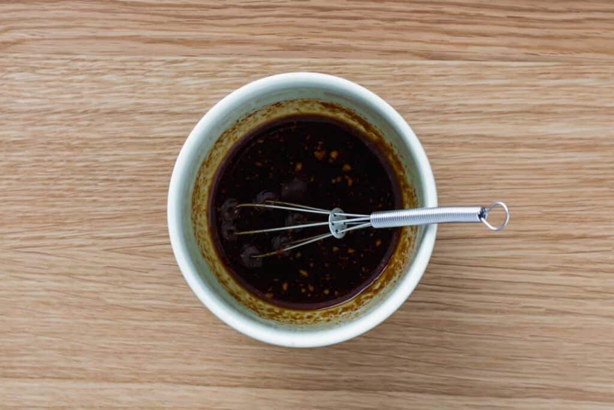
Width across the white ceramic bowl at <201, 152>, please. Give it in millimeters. 146 mm
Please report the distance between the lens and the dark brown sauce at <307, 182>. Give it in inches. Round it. 22 in
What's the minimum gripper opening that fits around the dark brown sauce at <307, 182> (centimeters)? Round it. 11 cm
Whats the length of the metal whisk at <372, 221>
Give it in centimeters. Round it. 14 cm
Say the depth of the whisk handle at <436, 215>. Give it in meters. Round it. 0.48 m
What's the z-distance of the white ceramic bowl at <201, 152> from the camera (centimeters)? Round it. 53 cm
